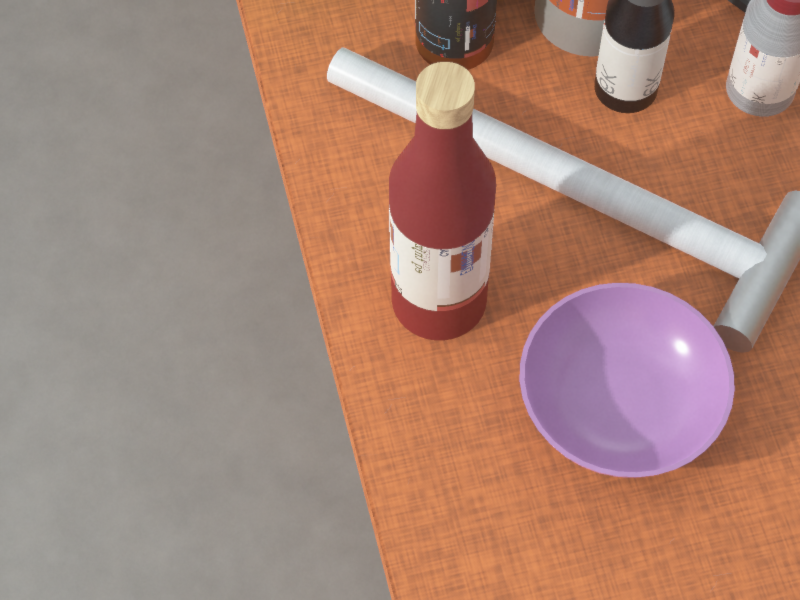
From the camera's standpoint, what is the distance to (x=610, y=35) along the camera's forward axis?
1.073 m

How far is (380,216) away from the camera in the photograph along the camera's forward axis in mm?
1096

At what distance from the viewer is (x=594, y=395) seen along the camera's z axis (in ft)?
3.385

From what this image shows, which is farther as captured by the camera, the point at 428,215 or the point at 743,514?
the point at 743,514

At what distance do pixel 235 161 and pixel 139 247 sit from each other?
15.5cm

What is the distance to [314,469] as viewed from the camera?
180.1 centimetres

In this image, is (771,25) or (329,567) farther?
(329,567)

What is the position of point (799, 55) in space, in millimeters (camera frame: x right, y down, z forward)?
(252, -154, 1074)

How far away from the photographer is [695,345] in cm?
103.0

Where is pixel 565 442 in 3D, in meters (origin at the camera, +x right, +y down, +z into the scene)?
(0.098, 0.084, 1.006)

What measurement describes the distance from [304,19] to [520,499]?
37.8cm

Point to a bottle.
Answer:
(441, 211)

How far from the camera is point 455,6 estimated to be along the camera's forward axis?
3.560 ft

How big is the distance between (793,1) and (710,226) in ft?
0.479

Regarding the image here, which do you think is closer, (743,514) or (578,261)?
(743,514)

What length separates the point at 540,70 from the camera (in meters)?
1.149

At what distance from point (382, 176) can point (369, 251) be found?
0.186 ft

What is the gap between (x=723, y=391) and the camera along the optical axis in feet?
3.304
